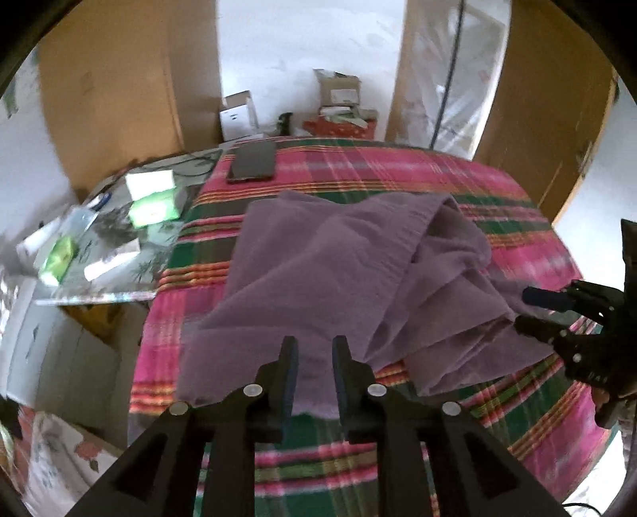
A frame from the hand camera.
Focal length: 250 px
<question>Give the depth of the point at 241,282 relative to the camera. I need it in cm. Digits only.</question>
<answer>20.7</answer>
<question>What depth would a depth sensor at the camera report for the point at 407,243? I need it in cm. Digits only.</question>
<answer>17.7</answer>
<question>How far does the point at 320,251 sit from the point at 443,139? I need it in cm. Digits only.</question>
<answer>193.3</answer>
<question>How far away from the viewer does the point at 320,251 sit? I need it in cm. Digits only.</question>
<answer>17.9</answer>
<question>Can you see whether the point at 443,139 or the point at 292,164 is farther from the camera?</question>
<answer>point at 443,139</answer>
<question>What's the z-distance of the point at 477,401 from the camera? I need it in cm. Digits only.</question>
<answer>17.8</answer>
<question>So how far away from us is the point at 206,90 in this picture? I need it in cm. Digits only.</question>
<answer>81.7</answer>
